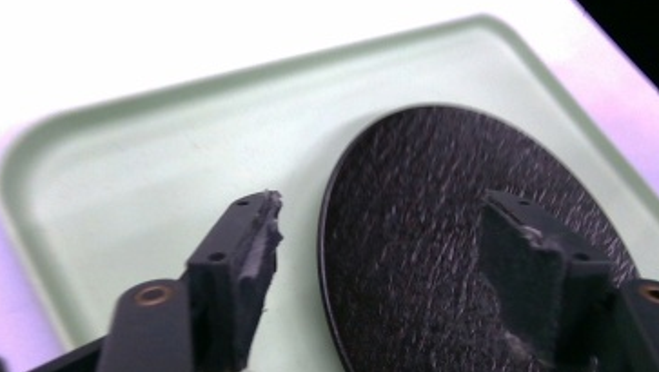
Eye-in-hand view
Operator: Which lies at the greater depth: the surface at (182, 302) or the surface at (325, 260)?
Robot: The surface at (325, 260)
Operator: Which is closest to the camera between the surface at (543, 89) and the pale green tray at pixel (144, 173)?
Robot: The pale green tray at pixel (144, 173)
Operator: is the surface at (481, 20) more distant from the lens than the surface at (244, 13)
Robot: Yes
